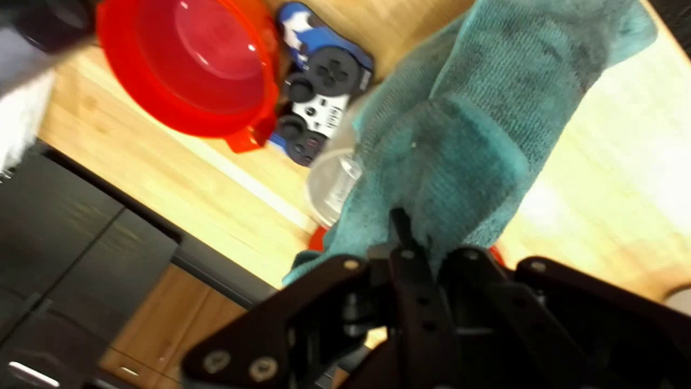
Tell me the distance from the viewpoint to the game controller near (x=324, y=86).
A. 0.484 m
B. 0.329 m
B. 0.329 m
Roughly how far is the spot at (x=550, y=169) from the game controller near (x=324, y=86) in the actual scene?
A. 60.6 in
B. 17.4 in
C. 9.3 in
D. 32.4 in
C. 9.3 in
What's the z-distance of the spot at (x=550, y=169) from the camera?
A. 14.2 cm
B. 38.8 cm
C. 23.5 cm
B. 38.8 cm
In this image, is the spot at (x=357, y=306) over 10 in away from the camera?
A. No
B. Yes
A. No
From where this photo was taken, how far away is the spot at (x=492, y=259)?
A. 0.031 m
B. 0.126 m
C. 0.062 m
B. 0.126 m
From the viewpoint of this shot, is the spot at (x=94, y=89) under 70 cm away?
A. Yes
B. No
A. Yes
